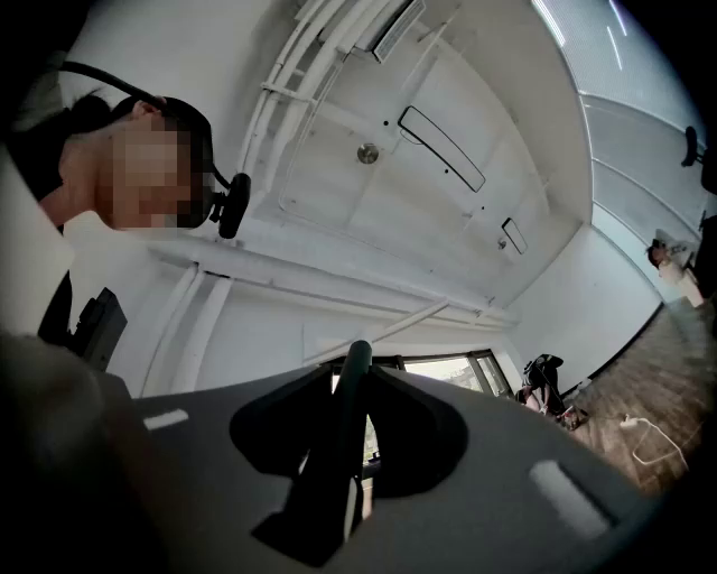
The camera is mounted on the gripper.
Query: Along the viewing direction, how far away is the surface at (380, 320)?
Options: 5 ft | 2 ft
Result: 5 ft
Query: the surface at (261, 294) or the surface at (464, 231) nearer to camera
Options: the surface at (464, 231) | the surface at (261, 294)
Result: the surface at (261, 294)
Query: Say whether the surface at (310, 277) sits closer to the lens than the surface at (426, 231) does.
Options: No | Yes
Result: Yes
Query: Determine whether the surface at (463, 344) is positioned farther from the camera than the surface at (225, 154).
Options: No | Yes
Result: Yes
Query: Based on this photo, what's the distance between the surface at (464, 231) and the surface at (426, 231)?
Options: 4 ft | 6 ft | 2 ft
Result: 2 ft
